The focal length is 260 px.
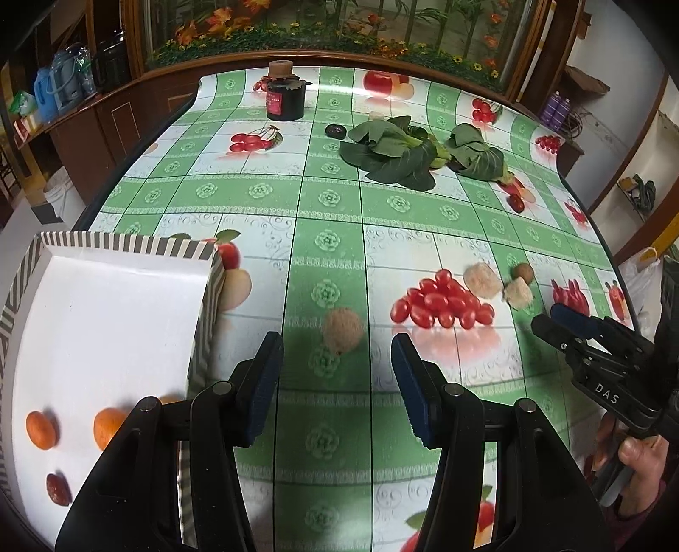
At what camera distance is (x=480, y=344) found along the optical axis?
180 millimetres

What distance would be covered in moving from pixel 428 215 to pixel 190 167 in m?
0.27

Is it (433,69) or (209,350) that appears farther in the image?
(433,69)

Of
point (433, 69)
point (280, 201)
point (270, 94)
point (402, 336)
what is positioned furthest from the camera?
point (433, 69)

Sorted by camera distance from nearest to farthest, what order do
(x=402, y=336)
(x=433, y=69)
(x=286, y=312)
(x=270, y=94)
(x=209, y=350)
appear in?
(x=402, y=336)
(x=209, y=350)
(x=286, y=312)
(x=270, y=94)
(x=433, y=69)

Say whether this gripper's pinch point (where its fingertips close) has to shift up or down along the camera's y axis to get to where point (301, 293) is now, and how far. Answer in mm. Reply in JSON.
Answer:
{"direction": "up", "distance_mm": 23}

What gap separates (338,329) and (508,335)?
0.484ft

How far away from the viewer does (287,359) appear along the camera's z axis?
16.0 centimetres

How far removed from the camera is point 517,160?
1.278 feet

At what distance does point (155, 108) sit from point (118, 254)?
1229 mm

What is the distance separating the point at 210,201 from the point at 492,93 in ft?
4.56

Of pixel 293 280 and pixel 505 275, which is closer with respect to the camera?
pixel 293 280

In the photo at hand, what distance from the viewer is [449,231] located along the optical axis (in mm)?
241

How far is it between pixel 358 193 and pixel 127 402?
0.27m

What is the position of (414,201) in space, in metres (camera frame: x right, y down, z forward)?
(0.081, -0.080, 0.258)

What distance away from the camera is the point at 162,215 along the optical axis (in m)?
0.21

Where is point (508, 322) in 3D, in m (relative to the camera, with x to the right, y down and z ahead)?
(0.152, 0.040, 0.193)

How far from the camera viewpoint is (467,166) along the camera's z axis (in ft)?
0.96

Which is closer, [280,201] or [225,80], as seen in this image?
[280,201]

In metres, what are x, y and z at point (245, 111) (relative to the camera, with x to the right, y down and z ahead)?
(-0.150, -0.271, 0.346)

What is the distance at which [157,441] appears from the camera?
0.05 metres

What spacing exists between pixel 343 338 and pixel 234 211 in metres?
0.15

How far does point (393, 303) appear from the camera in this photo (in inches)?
7.49

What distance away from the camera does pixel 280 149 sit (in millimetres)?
283

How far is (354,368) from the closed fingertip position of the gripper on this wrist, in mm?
41

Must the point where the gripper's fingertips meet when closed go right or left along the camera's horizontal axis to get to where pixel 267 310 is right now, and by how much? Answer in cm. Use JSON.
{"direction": "left", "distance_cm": 4.8}

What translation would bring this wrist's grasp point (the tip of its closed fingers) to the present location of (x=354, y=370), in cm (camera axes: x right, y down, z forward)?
(1.2, 2.5, 3.1)
